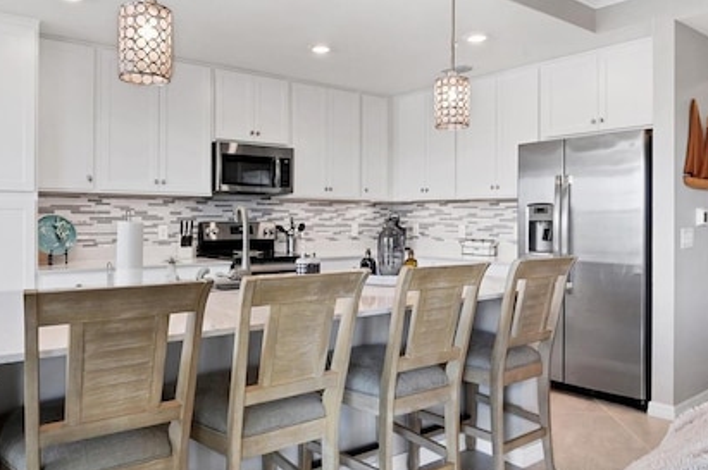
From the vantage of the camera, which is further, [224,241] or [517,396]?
[224,241]

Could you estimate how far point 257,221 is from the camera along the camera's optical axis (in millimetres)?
4911

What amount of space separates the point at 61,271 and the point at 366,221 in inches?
116

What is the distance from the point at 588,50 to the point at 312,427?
3370 millimetres

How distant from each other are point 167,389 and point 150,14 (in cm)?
116

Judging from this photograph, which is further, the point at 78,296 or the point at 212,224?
the point at 212,224

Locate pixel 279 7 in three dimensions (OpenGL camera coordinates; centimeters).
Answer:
(-40, 122, -317)

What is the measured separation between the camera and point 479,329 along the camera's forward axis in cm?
291

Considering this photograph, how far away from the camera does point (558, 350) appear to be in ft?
13.8

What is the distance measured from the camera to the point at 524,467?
9.65 ft

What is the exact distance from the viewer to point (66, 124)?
3658 mm

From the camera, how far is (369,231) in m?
5.78

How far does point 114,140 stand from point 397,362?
2.76 m

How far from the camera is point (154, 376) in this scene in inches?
56.9

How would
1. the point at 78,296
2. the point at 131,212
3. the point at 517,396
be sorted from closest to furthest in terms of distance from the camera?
1. the point at 78,296
2. the point at 517,396
3. the point at 131,212

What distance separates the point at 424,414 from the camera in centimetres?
281

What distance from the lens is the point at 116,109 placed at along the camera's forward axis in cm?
388

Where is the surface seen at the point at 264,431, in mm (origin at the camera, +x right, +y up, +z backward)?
(-258, -557, -1715)

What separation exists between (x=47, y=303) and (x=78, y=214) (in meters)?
3.02

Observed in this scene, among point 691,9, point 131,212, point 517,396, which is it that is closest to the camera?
point 517,396

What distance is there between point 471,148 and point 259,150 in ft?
5.61

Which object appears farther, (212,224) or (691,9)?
(212,224)

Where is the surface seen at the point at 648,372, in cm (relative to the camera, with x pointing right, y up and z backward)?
(176, -83, -381)
